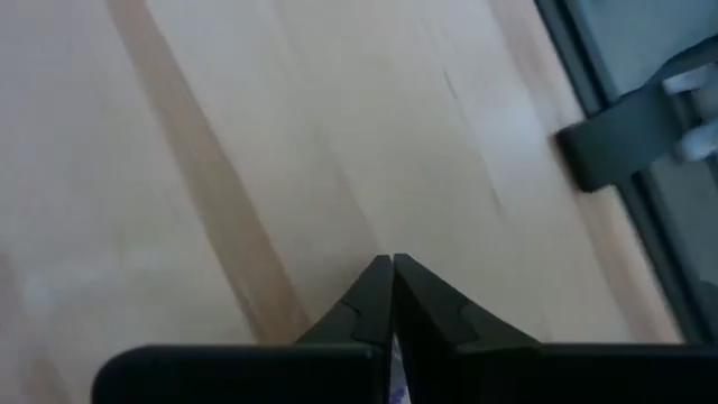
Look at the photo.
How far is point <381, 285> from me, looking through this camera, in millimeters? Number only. 82
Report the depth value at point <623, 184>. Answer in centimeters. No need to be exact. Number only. 14
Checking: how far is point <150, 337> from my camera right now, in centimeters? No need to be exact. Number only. 9
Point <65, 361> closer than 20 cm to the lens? yes
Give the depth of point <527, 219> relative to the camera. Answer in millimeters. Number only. 128
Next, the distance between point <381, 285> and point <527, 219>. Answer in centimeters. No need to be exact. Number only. 7
